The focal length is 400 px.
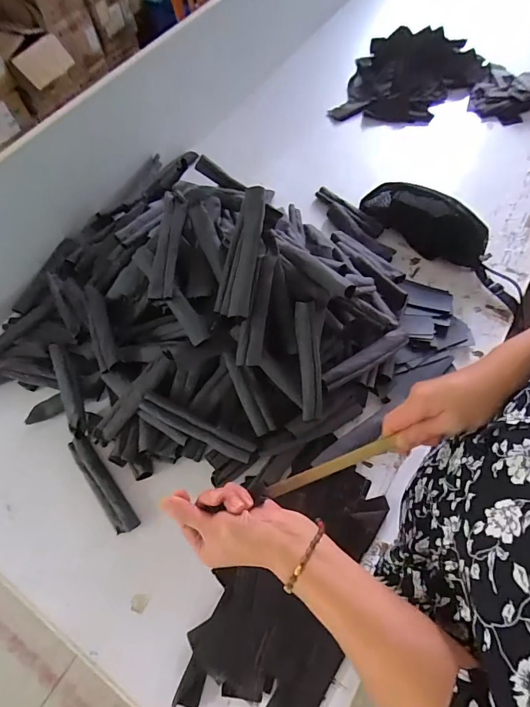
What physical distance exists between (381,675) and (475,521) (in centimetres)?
16.0

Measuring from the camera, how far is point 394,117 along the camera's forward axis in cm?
108.9

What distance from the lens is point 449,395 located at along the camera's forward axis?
0.388 m

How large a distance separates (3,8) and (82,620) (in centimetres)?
246.9

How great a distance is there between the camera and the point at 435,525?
39.0cm

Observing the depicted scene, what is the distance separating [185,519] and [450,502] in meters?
0.260

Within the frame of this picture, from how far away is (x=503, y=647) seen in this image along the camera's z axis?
21.0 cm

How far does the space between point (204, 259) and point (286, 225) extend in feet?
0.816

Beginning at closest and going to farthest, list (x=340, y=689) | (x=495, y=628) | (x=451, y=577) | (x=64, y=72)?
(x=495, y=628) → (x=451, y=577) → (x=340, y=689) → (x=64, y=72)

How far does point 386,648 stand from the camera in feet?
1.054

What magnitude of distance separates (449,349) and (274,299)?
36.1 centimetres

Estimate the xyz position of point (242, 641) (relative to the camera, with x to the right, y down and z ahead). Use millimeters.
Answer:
(-30, 385, 533)

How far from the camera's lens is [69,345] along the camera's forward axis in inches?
30.27

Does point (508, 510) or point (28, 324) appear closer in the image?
point (508, 510)

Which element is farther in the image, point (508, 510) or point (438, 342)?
point (438, 342)

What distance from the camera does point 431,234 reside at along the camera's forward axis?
0.861 meters

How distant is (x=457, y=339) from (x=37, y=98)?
2.359 m

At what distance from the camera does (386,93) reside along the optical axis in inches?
43.39

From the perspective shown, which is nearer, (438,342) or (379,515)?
(379,515)

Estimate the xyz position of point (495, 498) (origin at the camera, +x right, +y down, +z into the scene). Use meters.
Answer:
(0.150, 0.094, 0.258)

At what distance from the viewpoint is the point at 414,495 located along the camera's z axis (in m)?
0.448

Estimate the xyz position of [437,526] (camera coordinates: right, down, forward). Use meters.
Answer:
(0.166, 0.167, 0.384)

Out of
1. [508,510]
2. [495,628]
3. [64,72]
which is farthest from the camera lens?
[64,72]
